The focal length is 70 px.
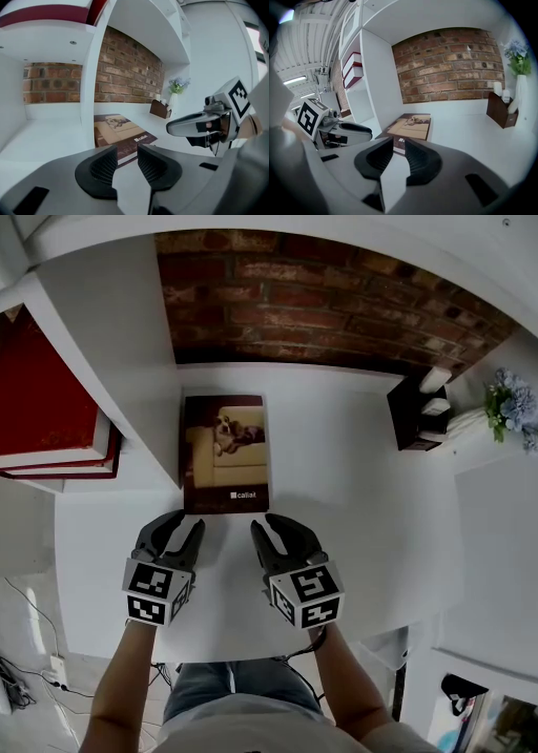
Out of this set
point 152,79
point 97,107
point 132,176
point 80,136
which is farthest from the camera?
point 152,79

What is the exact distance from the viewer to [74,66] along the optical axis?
0.266 m

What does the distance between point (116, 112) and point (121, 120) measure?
134 mm

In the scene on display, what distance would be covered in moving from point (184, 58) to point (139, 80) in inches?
16.31

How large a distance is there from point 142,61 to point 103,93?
0.400m

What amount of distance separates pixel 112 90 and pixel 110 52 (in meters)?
0.235

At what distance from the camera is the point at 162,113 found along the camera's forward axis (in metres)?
0.549

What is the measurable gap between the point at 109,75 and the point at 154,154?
1.461ft

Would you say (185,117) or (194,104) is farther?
(194,104)

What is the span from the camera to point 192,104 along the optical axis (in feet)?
1.738

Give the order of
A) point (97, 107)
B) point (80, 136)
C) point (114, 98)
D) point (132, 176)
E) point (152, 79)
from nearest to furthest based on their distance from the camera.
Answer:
point (132, 176)
point (80, 136)
point (97, 107)
point (114, 98)
point (152, 79)

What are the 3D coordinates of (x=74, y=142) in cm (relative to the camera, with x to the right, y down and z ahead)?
(-16.2, 9.6, 14.8)

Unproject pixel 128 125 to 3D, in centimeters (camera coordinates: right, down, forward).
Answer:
(-2.1, 6.6, 26.0)

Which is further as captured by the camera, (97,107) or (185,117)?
(97,107)

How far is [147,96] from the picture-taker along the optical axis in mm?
683

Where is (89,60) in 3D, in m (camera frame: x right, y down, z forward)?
(-0.066, -0.073, 0.089)

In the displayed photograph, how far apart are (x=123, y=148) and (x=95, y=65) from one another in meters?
0.170

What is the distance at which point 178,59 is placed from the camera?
20.02 inches

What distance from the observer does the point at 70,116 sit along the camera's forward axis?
0.824ft

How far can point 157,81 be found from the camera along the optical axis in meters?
0.740

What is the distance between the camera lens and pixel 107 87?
16.30 inches

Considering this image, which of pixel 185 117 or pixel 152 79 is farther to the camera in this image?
pixel 152 79

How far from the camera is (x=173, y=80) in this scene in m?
0.551
